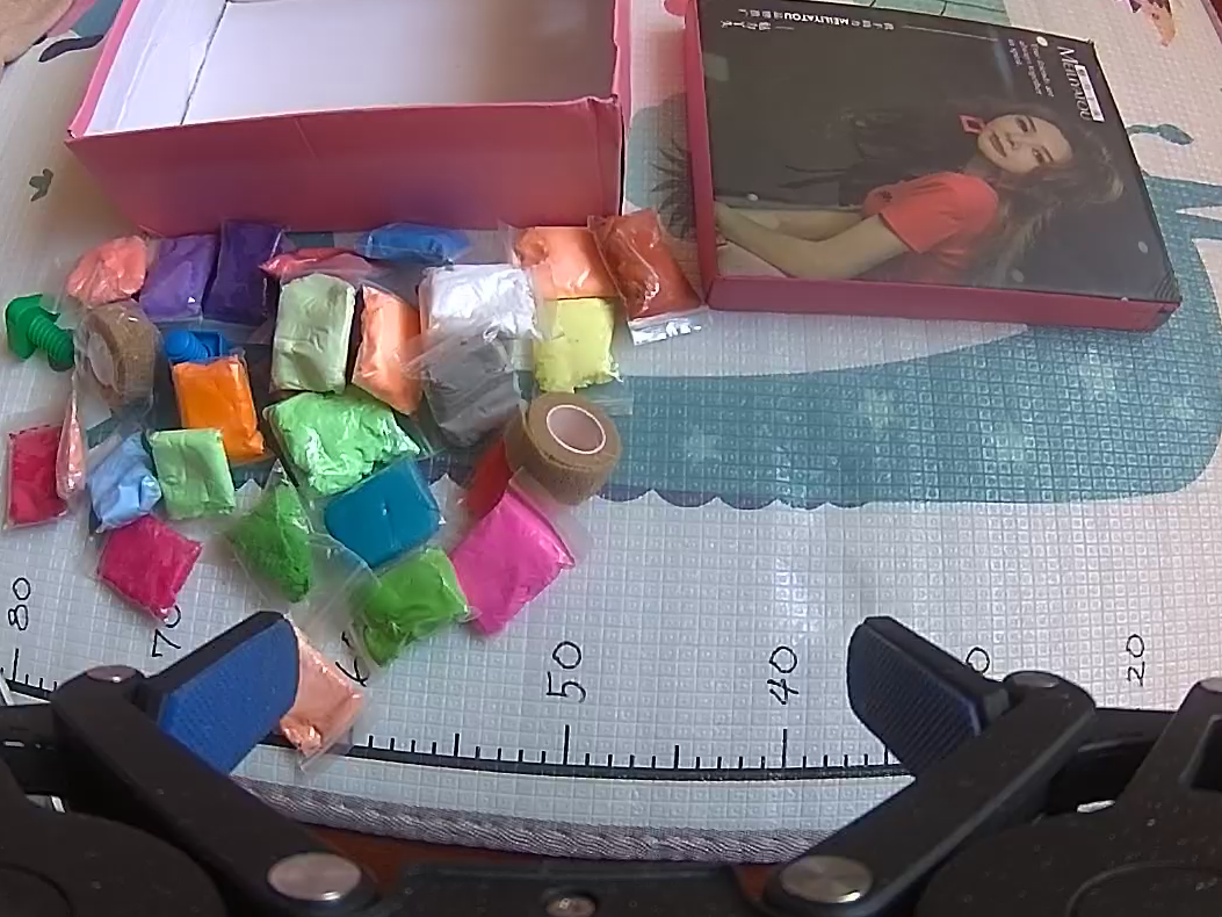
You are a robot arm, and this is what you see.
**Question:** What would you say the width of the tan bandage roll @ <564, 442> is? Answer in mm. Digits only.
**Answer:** 48

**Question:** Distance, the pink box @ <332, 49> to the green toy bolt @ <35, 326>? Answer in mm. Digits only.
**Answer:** 260

